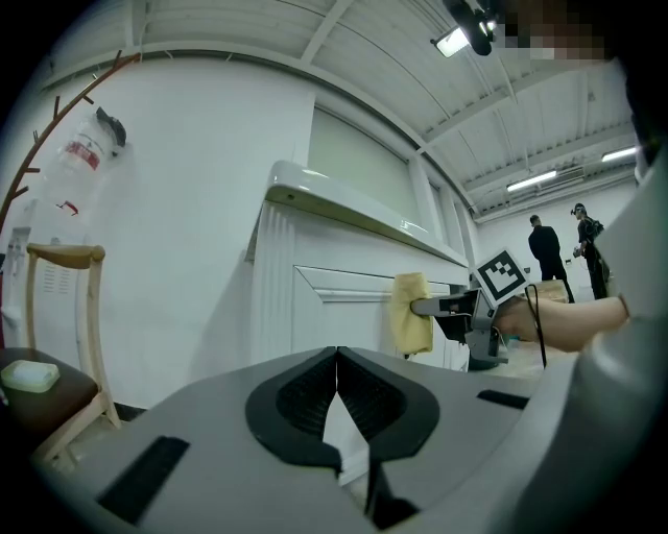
Input: How far away does point x=460, y=196 sit from the point where this was shot (mm)? Digits only.
Output: 2834
Input: Does this frame include the cloth? Return a boolean.
Output: true
Input: distance camera point x=328, y=142
Report lengths in mm. Digits only.
Output: 1219
